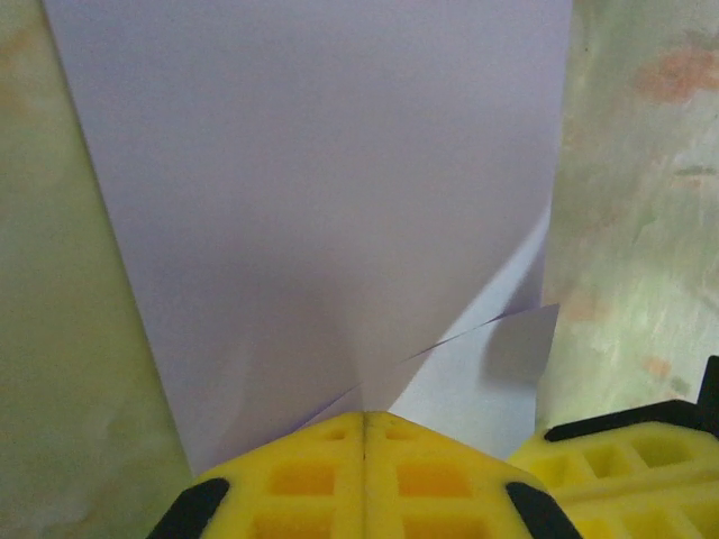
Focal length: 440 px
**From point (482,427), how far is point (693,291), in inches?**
9 inches

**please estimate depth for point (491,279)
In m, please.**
0.12 metres

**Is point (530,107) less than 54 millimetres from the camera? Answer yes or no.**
no

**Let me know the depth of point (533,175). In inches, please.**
5 inches

